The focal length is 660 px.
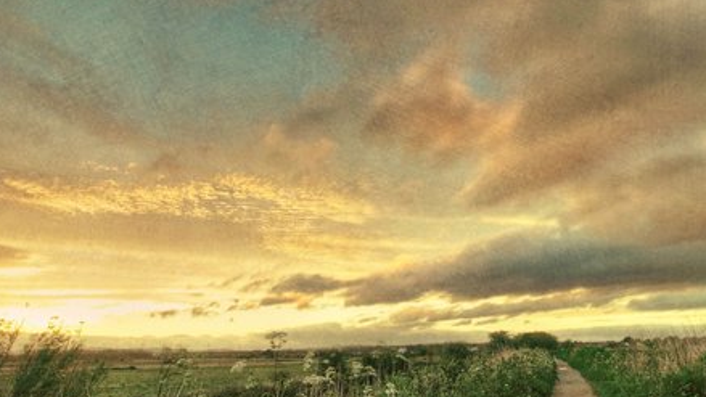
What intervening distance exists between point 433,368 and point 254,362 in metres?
8.57

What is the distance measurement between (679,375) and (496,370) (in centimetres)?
478

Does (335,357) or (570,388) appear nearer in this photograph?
(335,357)

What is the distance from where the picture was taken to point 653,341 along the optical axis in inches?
958

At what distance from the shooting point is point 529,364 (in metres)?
28.0

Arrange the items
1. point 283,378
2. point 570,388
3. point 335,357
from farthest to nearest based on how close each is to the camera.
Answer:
point 570,388
point 335,357
point 283,378

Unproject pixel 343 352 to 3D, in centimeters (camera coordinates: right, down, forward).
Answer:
(-15, 269, 1127)

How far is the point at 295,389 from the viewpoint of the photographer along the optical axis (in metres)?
13.5

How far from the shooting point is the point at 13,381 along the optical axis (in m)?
12.3

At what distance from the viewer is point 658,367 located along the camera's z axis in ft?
63.5

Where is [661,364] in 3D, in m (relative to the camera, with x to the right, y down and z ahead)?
(9.20, 4.96, 19.03)

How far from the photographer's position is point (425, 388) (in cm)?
1190

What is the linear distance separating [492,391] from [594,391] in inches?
539

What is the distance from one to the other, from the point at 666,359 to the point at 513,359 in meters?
9.53

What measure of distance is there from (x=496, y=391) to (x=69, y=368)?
910 cm

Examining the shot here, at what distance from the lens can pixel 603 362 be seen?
34121mm

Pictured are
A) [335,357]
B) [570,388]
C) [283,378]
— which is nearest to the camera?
[283,378]

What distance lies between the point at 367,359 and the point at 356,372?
408 cm

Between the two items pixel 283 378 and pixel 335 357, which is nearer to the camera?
pixel 283 378

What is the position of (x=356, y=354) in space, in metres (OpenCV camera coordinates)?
(0.07, 2.69, 11.13)

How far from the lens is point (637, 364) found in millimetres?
22266

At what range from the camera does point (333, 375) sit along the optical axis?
920 cm
